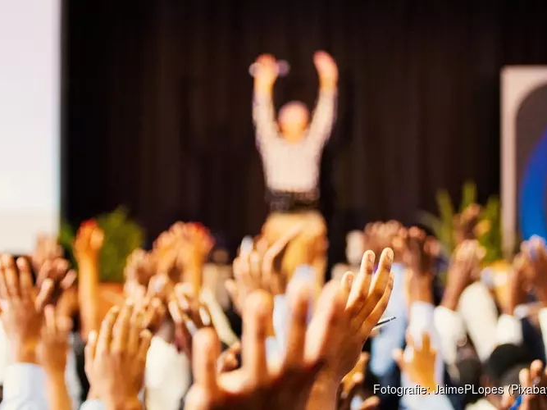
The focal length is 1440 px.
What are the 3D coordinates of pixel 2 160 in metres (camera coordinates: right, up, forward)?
(-1.77, 0.29, 9.35)

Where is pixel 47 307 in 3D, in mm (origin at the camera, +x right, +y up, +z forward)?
(-466, -210, 2961)

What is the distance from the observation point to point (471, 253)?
13.7 feet

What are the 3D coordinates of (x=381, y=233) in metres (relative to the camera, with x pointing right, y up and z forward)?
(0.41, -0.11, 5.49)

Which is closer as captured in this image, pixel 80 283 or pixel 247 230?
pixel 80 283

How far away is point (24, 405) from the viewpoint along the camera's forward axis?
2682 mm

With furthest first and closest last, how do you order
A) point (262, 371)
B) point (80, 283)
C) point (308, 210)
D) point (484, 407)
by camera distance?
point (308, 210)
point (80, 283)
point (484, 407)
point (262, 371)

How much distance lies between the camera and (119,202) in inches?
475

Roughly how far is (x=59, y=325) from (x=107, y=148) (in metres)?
9.39

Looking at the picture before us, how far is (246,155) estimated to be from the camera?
1208 centimetres

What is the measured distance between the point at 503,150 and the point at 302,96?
1727mm

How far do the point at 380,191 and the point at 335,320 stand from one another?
34.7 ft

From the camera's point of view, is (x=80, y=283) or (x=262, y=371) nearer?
(x=262, y=371)

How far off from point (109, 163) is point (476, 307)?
25.6ft

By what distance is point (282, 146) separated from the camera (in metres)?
11.5

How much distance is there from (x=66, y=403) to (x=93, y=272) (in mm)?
2137

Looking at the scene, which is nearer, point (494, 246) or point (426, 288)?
point (426, 288)

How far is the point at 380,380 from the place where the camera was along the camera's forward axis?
11.3 ft

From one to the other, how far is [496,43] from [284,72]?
179 cm

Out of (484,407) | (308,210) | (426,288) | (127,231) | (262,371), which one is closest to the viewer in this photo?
(262,371)

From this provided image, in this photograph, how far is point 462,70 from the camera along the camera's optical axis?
1207cm

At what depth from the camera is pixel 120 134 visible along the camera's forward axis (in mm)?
12030

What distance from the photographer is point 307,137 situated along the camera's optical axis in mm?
11573
